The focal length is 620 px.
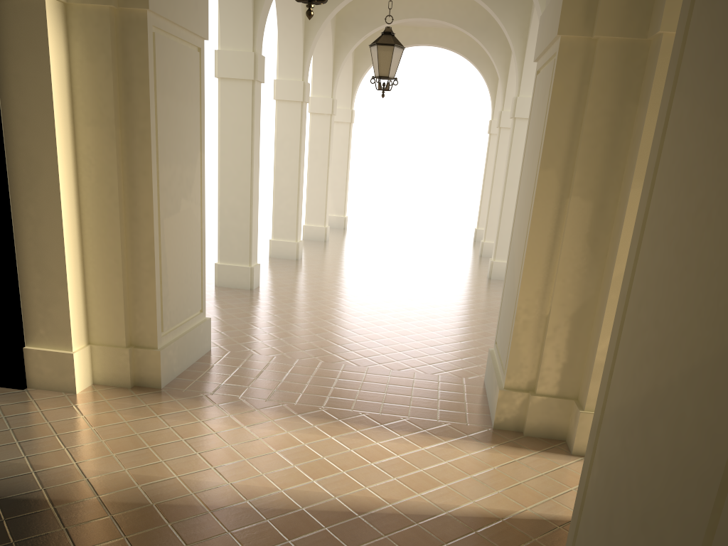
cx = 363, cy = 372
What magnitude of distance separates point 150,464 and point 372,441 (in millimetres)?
1971

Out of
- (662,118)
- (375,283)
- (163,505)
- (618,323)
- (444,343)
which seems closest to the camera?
(662,118)

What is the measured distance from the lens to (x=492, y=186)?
1780 cm

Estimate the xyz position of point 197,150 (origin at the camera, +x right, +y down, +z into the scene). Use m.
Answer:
(-1.87, -2.49, 6.98)

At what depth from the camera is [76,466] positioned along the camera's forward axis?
4947mm

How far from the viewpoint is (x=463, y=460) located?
558 cm

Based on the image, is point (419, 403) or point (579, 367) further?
point (419, 403)

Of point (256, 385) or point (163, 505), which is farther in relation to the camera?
point (256, 385)

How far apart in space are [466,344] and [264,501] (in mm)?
5253

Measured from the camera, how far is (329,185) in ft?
60.8

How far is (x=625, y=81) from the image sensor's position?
5150 millimetres

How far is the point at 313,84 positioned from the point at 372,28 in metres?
2.12

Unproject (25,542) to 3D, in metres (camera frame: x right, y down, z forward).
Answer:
(-2.17, 1.09, 3.98)

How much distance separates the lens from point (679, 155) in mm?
2261

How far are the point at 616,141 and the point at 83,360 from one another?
546 centimetres

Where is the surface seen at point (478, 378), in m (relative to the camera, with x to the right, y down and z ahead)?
(1.42, 0.08, 7.77)

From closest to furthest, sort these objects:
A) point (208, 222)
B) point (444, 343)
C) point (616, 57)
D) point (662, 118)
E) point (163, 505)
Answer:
point (662, 118) → point (163, 505) → point (616, 57) → point (444, 343) → point (208, 222)

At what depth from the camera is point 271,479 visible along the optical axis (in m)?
4.99

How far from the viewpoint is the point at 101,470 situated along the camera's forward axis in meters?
4.90

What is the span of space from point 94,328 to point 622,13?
5.61 metres

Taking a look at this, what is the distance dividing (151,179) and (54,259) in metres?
1.19

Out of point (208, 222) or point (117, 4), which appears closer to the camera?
point (117, 4)

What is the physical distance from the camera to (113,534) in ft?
13.6
